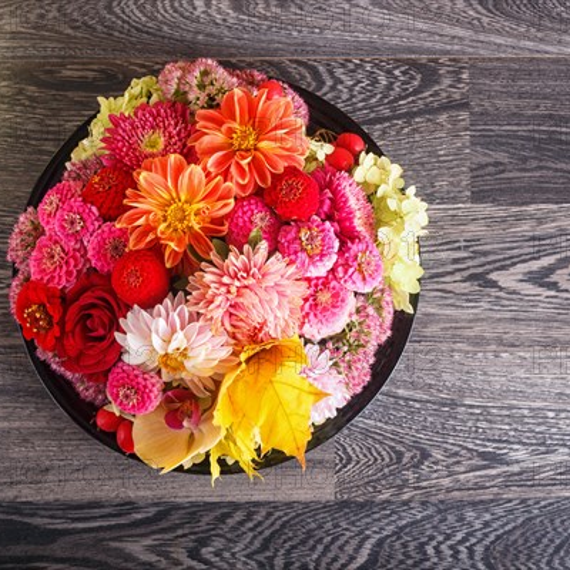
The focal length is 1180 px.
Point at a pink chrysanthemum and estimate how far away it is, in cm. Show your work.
Position in the image: (250, 295)
Endpoints: (188, 282), (299, 305)
Size in the image = √((299 − 188)² + (305 − 282)²) = 113 px
Real size ≈ 7.8 cm
Distance = focal length × real size ÷ size in the image = 1180 × 7.8 ÷ 113 = 81.5 cm
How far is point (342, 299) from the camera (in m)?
0.862
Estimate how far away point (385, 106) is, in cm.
117.9
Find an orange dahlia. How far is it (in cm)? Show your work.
Position in the image: (250, 138)
Endpoints: (190, 143), (304, 134)
Size in the image = √((304 − 190)² + (143 − 134)²) = 114 px
Real size ≈ 8.2 cm
Distance = focal length × real size ÷ size in the image = 1180 × 8.2 ÷ 114 = 84.9 cm
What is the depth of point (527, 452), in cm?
117.4
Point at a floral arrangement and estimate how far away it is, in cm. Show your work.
Position in the image: (215, 267)
Endpoints: (81, 398), (349, 133)
Size in the image = √((349 − 81)² + (398 − 133)²) = 377 px
Real size ≈ 27.1 cm
Distance = focal length × real size ÷ size in the image = 1180 × 27.1 ÷ 377 = 84.8 cm
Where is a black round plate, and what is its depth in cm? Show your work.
Position in the image: (322, 431)
Endpoints: (26, 342), (416, 297)
Size in the image = √((416 − 26)² + (342 − 297)²) = 393 px
Real size ≈ 33.6 cm
Distance = focal length × real size ÷ size in the image = 1180 × 33.6 ÷ 393 = 100.9 cm
